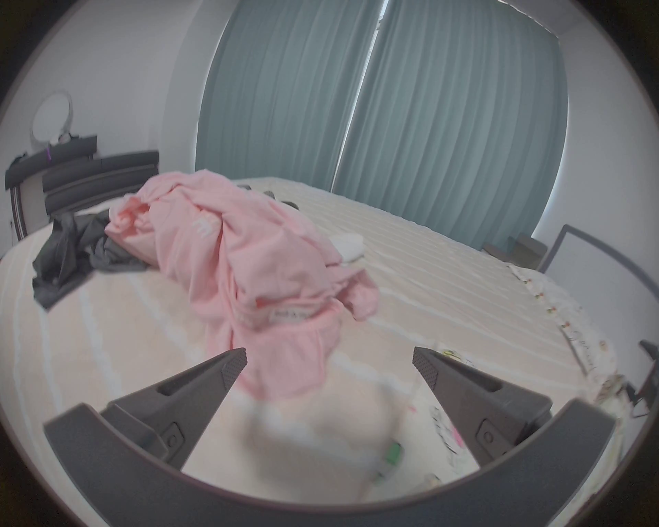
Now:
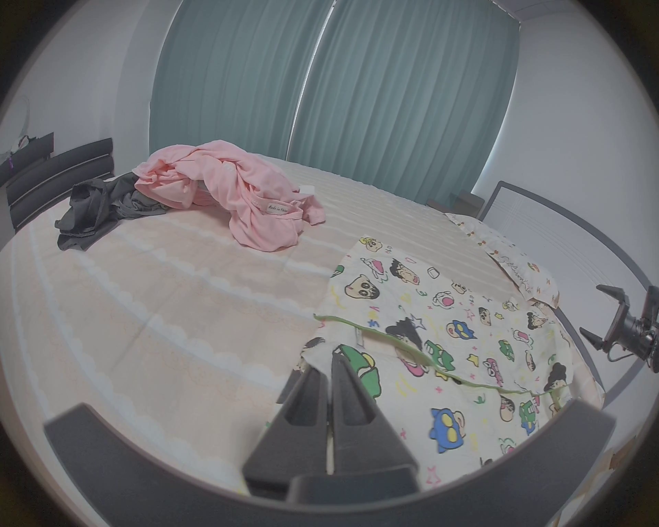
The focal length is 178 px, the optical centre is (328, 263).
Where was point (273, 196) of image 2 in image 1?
[283, 296]
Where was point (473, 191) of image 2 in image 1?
[533, 235]
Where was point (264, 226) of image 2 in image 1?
[255, 362]
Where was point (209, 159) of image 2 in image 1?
[179, 207]
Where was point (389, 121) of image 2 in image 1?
[445, 153]
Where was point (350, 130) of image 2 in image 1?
[403, 161]
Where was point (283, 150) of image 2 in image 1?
[328, 182]
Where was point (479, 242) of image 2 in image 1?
[549, 308]
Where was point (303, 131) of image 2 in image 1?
[351, 161]
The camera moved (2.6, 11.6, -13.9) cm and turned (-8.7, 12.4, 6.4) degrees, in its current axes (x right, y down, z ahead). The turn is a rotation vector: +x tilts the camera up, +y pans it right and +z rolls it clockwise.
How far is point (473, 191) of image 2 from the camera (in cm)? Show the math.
In image 1: (533, 235)
Lens distortion: too large to triangulate
Depth by eye ≈ 126.9 cm
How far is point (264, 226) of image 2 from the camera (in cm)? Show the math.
In image 1: (255, 362)
Lens distortion: too large to triangulate
Depth by eye ≈ 24.8 cm
